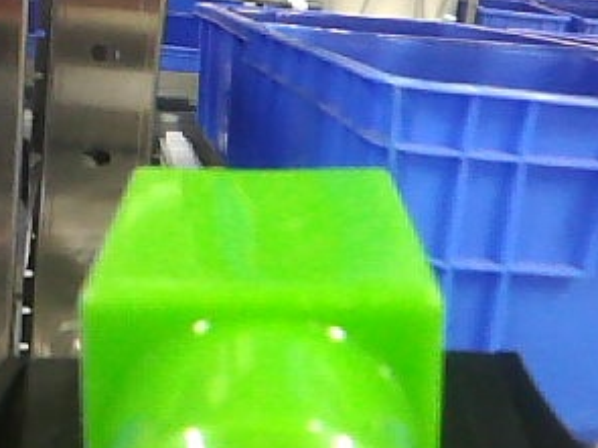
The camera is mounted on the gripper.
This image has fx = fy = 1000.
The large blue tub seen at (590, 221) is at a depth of 45 cm.
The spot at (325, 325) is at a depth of 9 cm.
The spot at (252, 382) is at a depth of 9 cm.
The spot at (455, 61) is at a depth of 85 cm.
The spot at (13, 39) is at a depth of 40 cm.
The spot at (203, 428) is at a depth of 8 cm.
